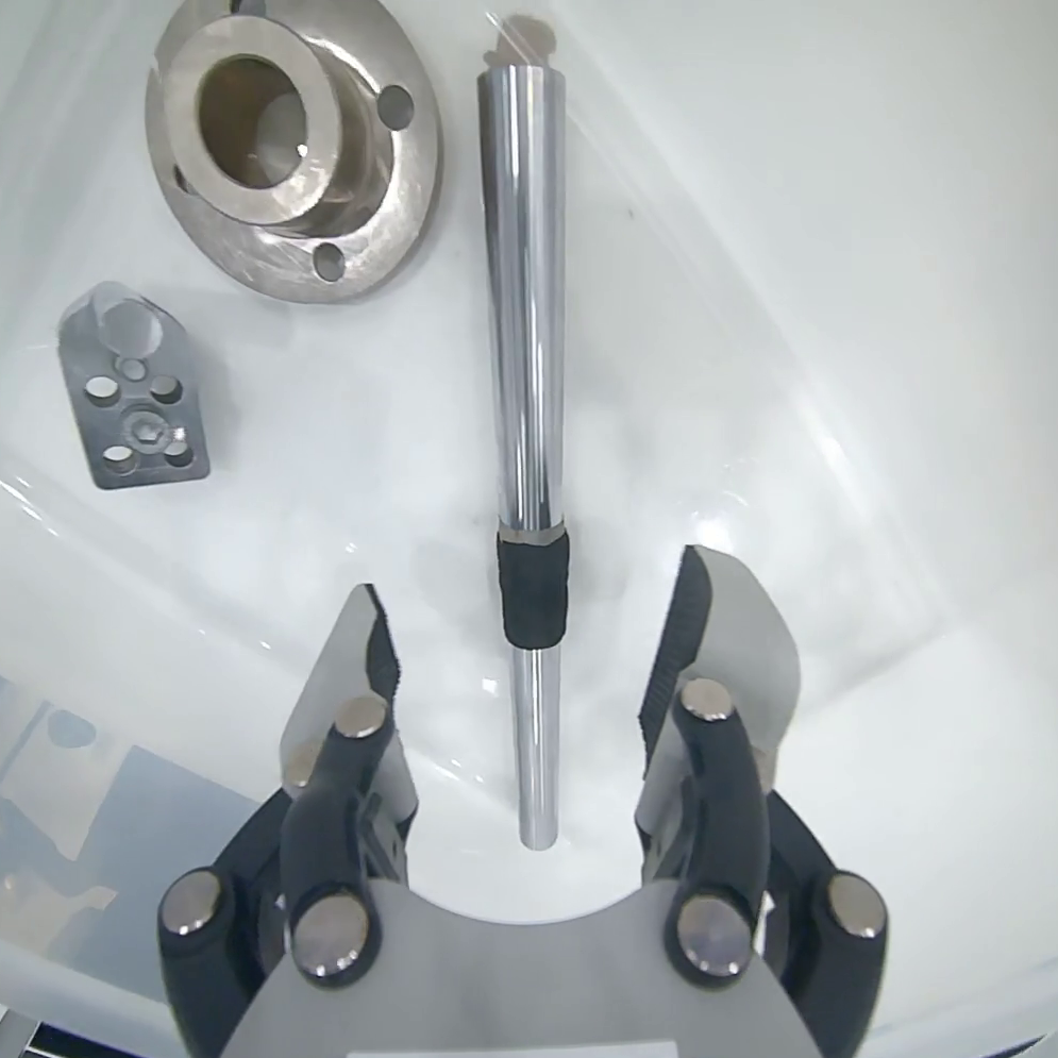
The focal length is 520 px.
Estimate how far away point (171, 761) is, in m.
0.20
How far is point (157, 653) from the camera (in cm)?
16.9
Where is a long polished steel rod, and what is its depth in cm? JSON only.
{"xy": [520, 317], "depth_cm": 11.1}
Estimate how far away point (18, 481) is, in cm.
13.7
